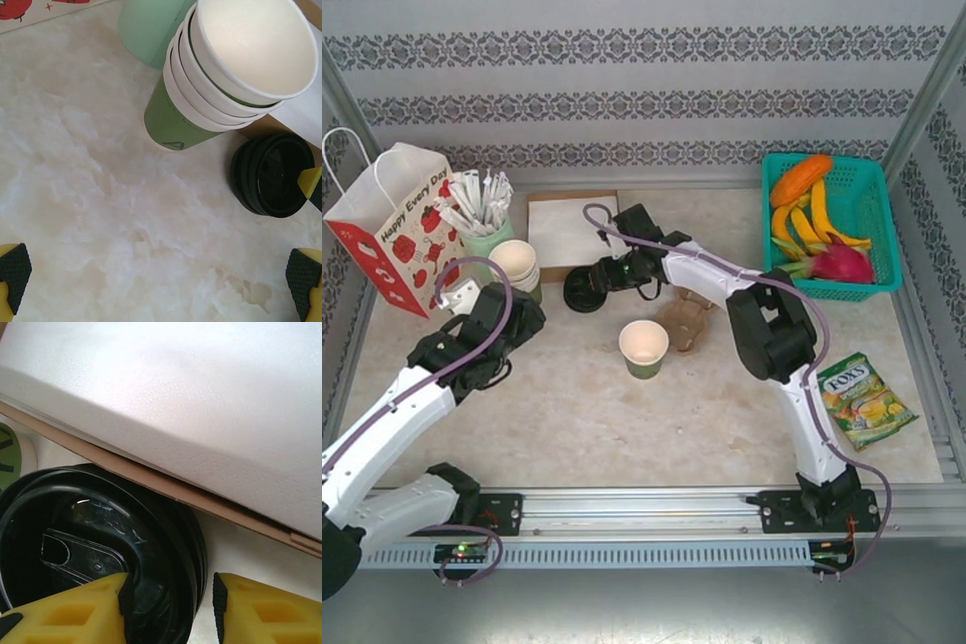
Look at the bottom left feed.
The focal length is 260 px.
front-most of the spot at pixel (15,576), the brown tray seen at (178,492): the brown tray seen at (178,492)
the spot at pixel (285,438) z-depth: 3.2 inches
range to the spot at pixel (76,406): 4.9 inches
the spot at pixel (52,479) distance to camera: 3.7 inches
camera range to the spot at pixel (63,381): 5.1 inches
